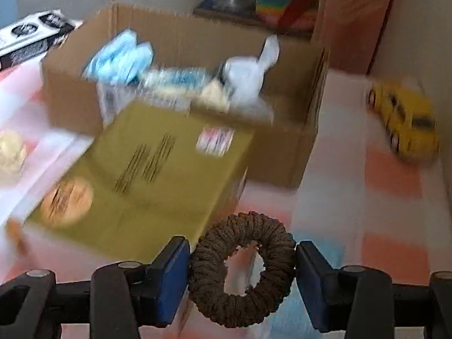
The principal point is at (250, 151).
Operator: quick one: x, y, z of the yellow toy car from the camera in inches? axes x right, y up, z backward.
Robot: (6.2, 1.5, -15.2)
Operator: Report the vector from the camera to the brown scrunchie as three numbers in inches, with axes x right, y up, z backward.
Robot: (-0.2, -1.9, -4.7)
